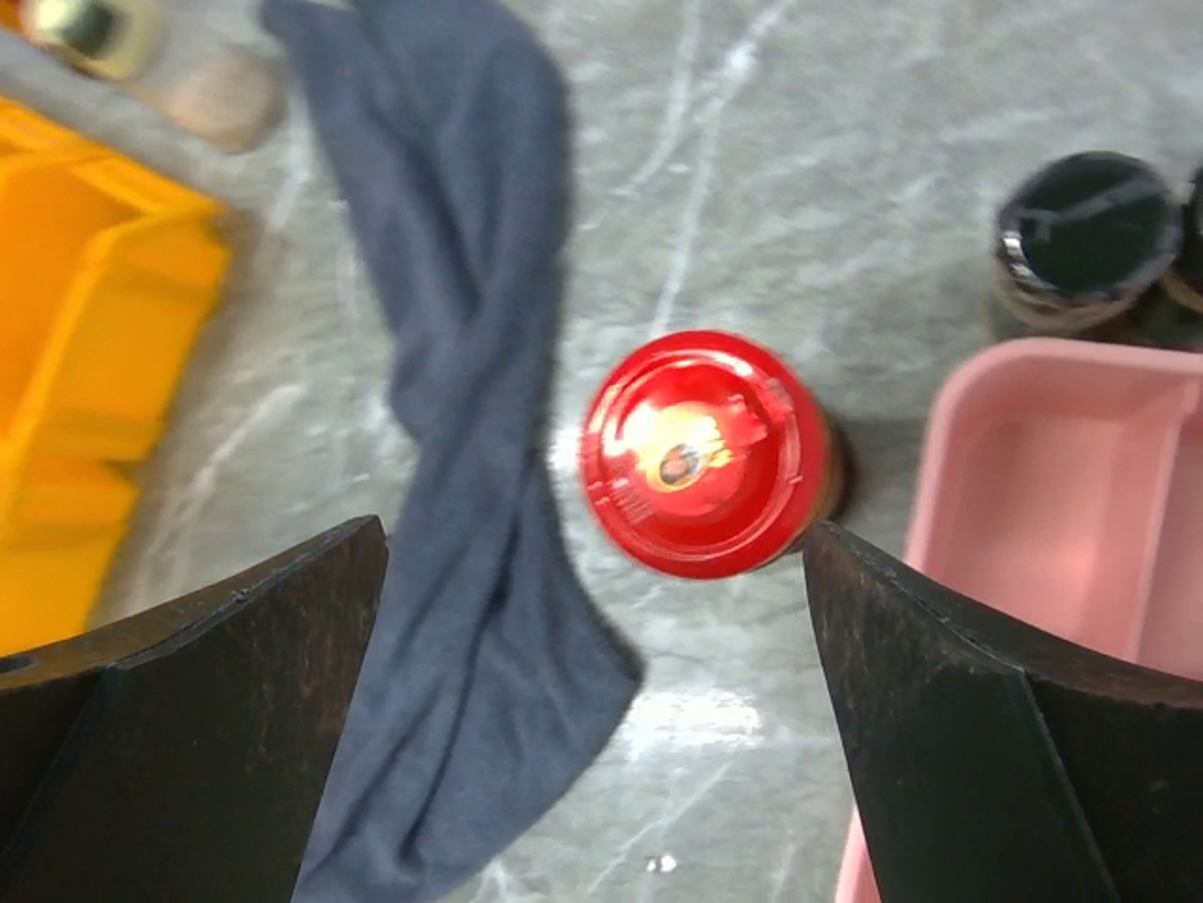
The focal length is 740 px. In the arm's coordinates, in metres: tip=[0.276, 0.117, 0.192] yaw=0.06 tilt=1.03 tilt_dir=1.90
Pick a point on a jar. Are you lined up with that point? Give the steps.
Jar: at (705, 452)
Spot straight below the gripper: (670, 534)
Offset right in the picture ≈ 0.009 m
Offset up in the picture ≈ 0.021 m
Picture right, in the arm's axes = (cos(yaw), sin(yaw)) = (cos(0.06), sin(0.06)) = (0.998, 0.060)
Picture up, in the arm's axes = (-sin(yaw), cos(yaw)) = (-0.060, 0.998)
Move = offset right × picture right + offset up × picture up = 0.009 × (0.998, 0.060) + 0.021 × (-0.060, 0.998) = (0.008, 0.021) m
Goal = tip + move = (0.276, 0.117) + (0.008, 0.021) = (0.284, 0.138) m
Distance to move = √(0.008² + 0.021²) = 0.022 m
Lined up (within 0.02 m)? 0.022 ≥ 0.02, so no
